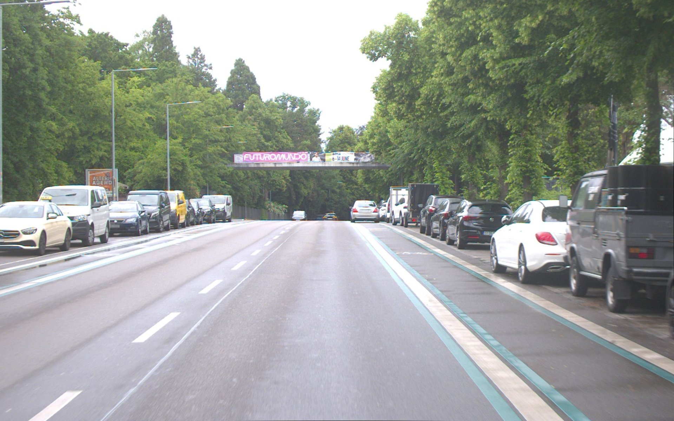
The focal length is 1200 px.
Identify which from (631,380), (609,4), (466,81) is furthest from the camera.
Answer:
(466,81)

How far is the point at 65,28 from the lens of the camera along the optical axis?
6800 cm

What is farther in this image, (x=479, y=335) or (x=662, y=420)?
(x=479, y=335)

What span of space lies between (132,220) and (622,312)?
3529 cm

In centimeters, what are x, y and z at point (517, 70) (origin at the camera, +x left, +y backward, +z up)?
(-537, -3528, 396)

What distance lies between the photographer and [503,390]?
30.4 feet

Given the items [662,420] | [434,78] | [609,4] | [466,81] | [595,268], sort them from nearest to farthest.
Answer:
[662,420]
[595,268]
[609,4]
[466,81]
[434,78]

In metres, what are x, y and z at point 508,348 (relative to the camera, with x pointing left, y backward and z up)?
(-1.69, -11.68, -1.38)

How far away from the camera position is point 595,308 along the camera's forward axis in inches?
632

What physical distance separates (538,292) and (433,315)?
430 cm

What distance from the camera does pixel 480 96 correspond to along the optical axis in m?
49.2

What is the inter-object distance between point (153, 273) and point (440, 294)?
683 centimetres

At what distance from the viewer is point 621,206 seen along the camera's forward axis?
16.6 meters

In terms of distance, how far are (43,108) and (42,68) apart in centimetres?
204

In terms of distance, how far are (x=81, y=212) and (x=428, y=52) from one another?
24511mm

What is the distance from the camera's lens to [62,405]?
336 inches

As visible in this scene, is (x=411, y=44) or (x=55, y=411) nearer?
(x=55, y=411)

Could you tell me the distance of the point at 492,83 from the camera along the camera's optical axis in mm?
42022

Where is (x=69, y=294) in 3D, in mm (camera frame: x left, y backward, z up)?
(3992, -18096, -1324)

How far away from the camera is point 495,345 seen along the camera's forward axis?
11795mm

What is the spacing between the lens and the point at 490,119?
4914 cm

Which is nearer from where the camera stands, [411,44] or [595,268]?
[595,268]

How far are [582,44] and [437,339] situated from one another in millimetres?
21771
